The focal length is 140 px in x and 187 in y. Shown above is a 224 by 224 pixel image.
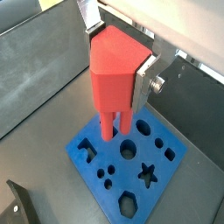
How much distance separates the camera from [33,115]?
47.6cm

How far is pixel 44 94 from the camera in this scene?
19.48 inches

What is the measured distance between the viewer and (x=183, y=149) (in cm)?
34.6

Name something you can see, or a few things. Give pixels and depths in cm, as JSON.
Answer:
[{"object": "board", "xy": [131, 167], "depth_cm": 33.3}]

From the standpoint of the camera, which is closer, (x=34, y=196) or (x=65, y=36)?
(x=34, y=196)

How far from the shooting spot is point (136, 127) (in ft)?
1.25

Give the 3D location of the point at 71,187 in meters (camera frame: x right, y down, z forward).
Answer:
(-0.103, 0.153, 0.366)

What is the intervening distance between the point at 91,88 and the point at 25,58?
239 mm

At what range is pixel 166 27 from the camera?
7.0cm

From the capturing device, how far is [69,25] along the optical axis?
1.761ft

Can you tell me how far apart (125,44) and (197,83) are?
28.6 centimetres

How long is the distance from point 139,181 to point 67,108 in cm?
30.4

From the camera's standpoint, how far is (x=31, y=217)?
0.30 m

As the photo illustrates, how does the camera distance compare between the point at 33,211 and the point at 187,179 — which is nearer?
the point at 33,211

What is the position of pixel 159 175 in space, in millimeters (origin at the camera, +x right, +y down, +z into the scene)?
(119, 113, 321)

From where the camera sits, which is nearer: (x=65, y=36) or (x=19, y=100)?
(x=19, y=100)

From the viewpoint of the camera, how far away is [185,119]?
38.9 cm

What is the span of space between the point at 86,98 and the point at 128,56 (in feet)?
1.30
